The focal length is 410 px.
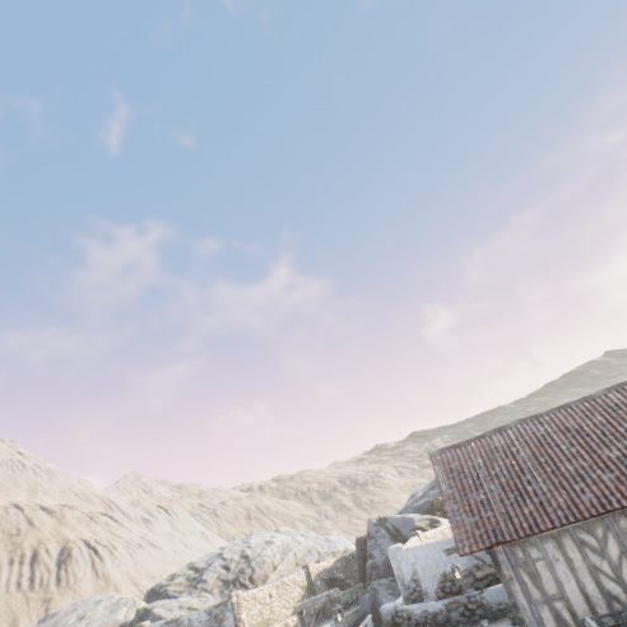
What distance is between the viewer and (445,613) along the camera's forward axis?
15577mm

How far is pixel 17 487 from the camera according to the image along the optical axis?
72251 mm

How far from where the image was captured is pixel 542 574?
1024 centimetres

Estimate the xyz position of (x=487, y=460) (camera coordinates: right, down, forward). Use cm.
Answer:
(588, 503, 1346)

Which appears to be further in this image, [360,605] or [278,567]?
[278,567]

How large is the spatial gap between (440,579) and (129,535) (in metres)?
64.0

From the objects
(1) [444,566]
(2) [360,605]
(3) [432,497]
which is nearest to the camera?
(1) [444,566]

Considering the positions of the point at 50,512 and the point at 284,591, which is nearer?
the point at 284,591

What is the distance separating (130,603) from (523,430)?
30.8 metres

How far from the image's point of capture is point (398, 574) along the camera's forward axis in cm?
1730

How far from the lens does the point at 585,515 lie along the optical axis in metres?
10.2

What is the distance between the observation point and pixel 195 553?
74407mm

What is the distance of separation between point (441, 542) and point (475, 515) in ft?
21.0

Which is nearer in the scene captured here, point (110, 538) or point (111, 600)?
point (111, 600)

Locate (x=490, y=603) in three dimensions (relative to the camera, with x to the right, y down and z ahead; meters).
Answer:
(6.77, 11.16, 14.92)

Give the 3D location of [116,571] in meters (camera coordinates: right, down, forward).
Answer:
(-25.83, 34.13, 51.65)

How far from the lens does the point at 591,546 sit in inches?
397

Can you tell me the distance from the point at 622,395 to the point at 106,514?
80142 millimetres

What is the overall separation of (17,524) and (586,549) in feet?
243

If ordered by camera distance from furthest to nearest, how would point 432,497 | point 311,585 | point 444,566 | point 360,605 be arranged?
point 432,497, point 311,585, point 360,605, point 444,566

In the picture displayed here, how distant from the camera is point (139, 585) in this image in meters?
50.0

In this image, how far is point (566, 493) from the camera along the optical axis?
435 inches

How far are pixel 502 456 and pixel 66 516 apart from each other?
72255mm
